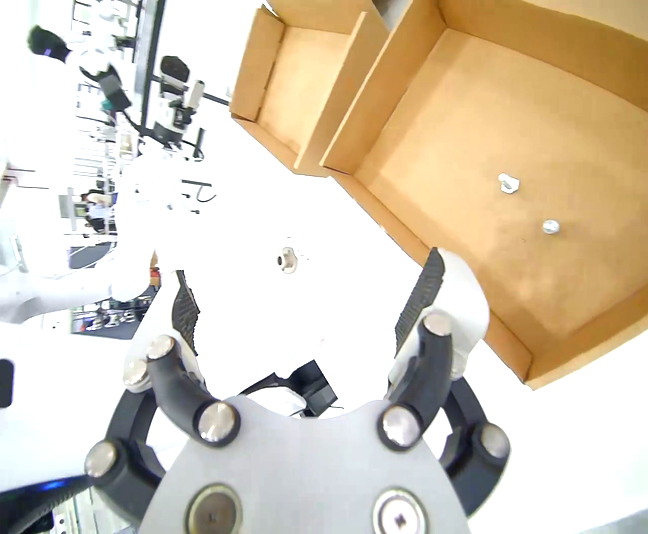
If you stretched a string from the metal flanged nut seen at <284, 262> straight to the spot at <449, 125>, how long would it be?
About 34.0 centimetres

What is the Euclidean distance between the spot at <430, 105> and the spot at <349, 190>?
About 14.1 centimetres

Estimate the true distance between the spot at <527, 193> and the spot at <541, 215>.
About 2.4 centimetres

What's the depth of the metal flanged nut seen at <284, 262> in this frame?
About 47.8 centimetres

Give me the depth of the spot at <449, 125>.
About 26.5 centimetres

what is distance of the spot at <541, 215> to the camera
About 20.6 centimetres

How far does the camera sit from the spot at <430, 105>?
About 27.9 centimetres

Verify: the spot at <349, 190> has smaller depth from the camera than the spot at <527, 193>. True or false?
False

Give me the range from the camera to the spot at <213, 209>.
About 247.0 centimetres

